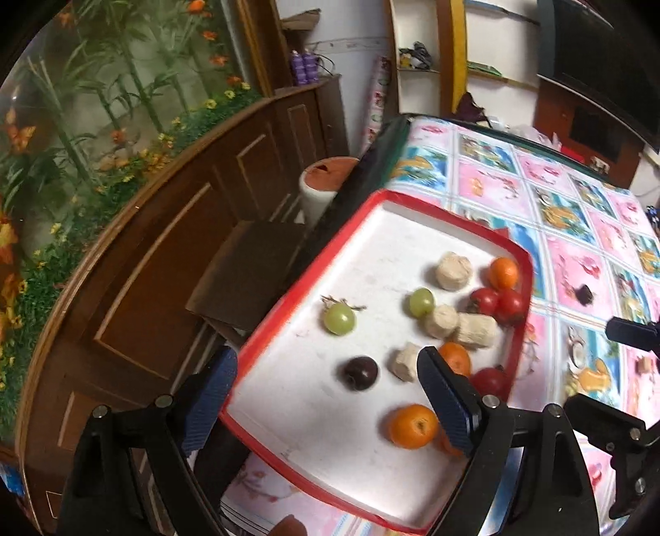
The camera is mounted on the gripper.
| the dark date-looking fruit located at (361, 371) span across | 27 mm |
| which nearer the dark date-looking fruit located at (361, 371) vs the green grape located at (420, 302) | The dark date-looking fruit |
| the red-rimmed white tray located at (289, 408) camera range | 186 mm |
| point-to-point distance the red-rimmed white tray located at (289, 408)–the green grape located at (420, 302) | 142 mm |
